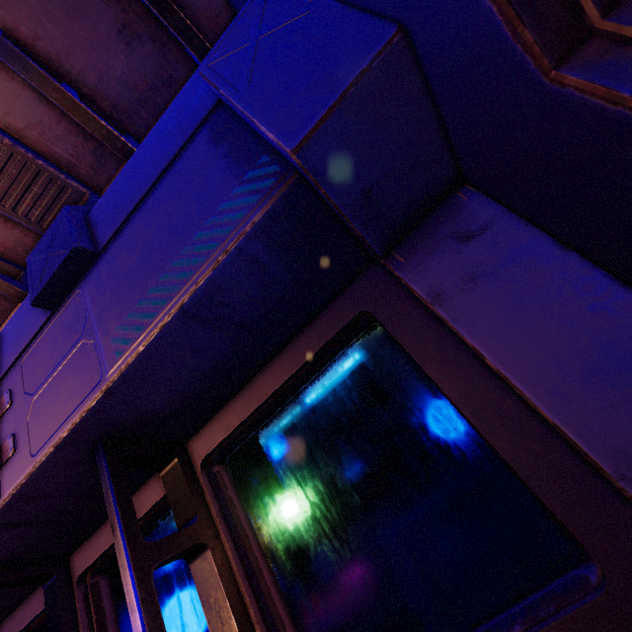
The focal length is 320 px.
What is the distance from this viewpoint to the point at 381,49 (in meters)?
0.84

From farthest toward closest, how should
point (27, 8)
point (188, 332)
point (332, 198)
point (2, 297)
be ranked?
point (2, 297)
point (27, 8)
point (188, 332)
point (332, 198)

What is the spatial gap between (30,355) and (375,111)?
6.61ft

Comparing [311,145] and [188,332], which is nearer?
[311,145]

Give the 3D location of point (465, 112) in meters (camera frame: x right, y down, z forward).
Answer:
(0.42, -0.57, 0.89)

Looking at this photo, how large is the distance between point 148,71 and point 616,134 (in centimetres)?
220

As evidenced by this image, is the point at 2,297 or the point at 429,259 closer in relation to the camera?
the point at 429,259

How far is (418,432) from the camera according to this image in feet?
4.43

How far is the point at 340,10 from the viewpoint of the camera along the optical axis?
948 mm

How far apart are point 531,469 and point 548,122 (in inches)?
38.6

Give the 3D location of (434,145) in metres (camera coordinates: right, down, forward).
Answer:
(0.40, -0.57, 1.07)

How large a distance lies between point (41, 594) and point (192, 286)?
7.85ft

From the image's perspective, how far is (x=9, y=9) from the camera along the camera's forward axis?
1505 mm

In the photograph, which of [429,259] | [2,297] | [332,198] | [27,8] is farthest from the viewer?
[2,297]

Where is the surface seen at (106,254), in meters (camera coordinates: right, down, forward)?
(-1.03, -0.30, 1.54)

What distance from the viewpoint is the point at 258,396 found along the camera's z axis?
5.15 ft

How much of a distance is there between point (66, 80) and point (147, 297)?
142cm

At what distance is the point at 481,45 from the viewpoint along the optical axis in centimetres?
68

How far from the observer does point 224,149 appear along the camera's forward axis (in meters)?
1.29

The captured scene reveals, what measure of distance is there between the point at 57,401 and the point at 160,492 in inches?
28.4

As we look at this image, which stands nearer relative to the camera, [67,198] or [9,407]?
[9,407]

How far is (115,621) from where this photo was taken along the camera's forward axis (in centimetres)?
187

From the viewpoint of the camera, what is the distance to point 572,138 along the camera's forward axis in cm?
68
